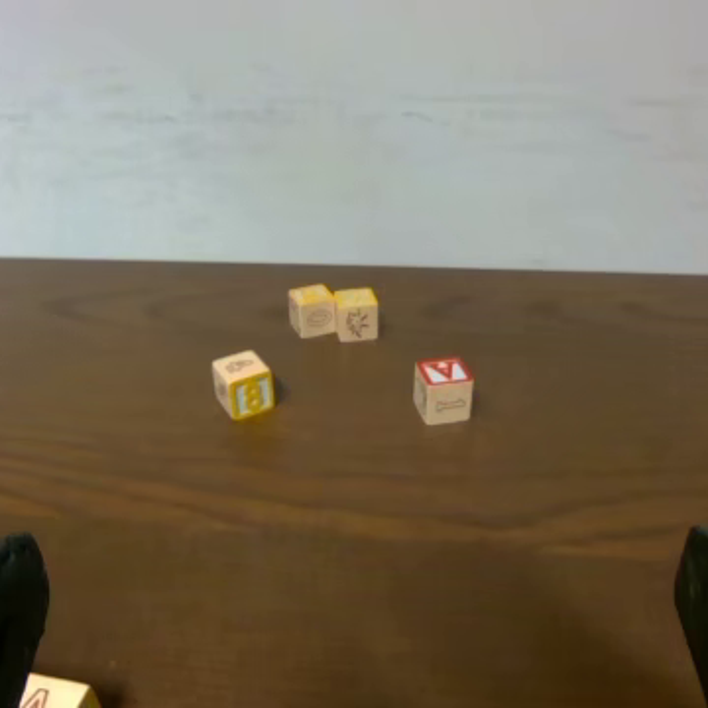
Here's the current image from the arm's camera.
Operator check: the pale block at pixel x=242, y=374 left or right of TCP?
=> Left, judging by the image.
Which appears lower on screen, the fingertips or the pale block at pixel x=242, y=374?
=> The fingertips are lower in the 2D image.
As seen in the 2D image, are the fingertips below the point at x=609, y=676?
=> No.
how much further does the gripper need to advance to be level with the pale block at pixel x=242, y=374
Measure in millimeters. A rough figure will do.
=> 281 millimetres.
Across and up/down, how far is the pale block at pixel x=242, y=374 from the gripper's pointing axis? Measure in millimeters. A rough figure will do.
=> It's 67 millimetres to the left and 106 millimetres down in the gripper's frame.
